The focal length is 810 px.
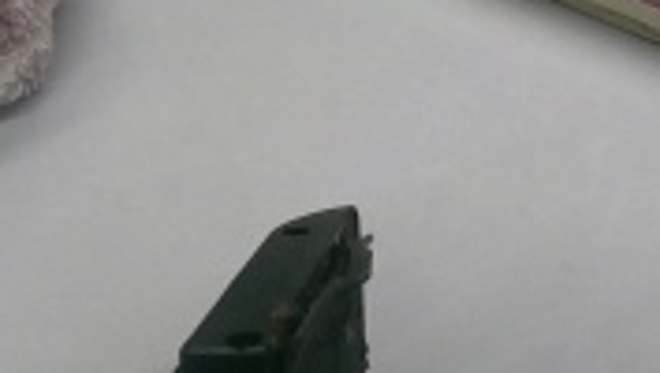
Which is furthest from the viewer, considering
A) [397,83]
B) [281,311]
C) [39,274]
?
[397,83]

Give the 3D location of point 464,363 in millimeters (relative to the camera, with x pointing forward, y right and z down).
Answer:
(137, 23, 31)

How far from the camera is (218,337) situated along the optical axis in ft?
0.232

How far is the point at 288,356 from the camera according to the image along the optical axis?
71 mm

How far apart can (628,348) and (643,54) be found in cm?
8.3

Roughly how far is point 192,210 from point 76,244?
20mm

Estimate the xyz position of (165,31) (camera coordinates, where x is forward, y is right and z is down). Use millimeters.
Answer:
(192, -35, -34)

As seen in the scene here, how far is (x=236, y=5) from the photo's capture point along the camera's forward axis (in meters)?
0.198

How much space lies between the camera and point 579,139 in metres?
0.170

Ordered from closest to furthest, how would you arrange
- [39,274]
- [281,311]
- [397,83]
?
[281,311] → [39,274] → [397,83]

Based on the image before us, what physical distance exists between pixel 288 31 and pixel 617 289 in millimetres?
95

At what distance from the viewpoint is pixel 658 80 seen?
18.2 centimetres

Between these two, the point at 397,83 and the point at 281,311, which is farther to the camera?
the point at 397,83

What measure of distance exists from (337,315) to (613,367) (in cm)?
7.3

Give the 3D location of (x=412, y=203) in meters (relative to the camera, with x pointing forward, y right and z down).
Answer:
(0.160, 0.016, 0.003)

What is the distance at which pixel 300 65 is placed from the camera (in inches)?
7.29

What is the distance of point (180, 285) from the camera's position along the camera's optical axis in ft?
0.490

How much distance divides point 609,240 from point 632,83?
0.047 meters

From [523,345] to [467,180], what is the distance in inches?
1.51

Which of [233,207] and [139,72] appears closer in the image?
[233,207]

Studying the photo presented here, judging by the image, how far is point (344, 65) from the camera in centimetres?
18.5

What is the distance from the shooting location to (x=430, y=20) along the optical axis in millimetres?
195

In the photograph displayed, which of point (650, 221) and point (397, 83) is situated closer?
point (650, 221)
